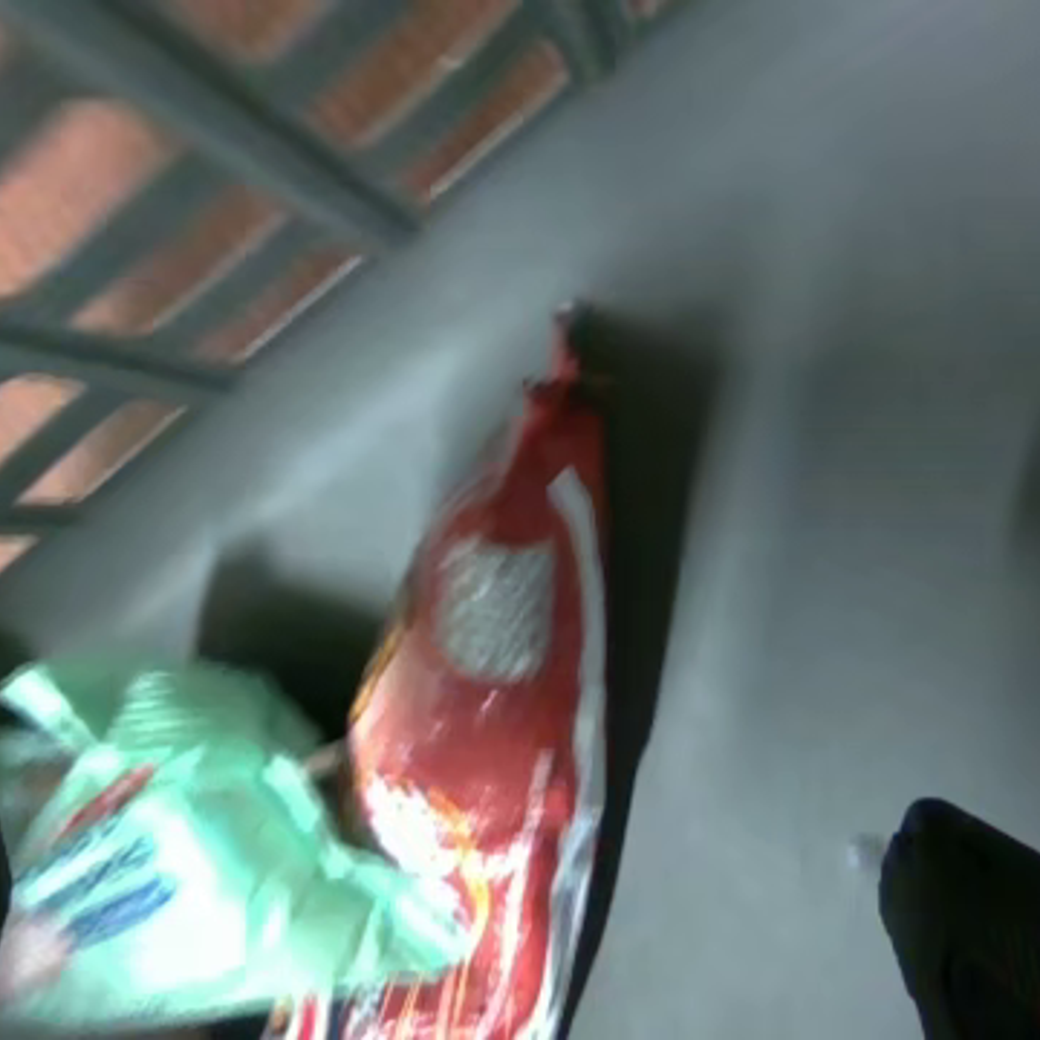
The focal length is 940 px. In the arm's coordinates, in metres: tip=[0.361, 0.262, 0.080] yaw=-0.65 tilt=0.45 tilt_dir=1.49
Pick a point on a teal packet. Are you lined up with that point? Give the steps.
Teal packet: pixel (203, 908)
Spot straight below the gripper: (495, 747)
Gap right in the image ~ -0.039 m
Gap up in the image ~ -0.023 m
Image right, in the arm's axes = (cos(yaw), sin(yaw)) = (cos(-0.65), sin(-0.65)) = (0.796, -0.605)
Image up, in the arm's axes = (-sin(yaw), cos(yaw)) = (0.605, 0.796)
Move = gap right * image right + gap up * image up = -0.039 * (0.796, -0.605) + (-0.023) * (0.605, 0.796) = (-0.045, 0.005) m
Target = tip + move = (0.361, 0.262) + (-0.045, 0.005) = (0.316, 0.267) m
Distance to move = sqrt((-0.045)**2 + 0.005**2) = 0.045 m
Lined up (within 0.02 m)? 0.045 >= 0.02, so no
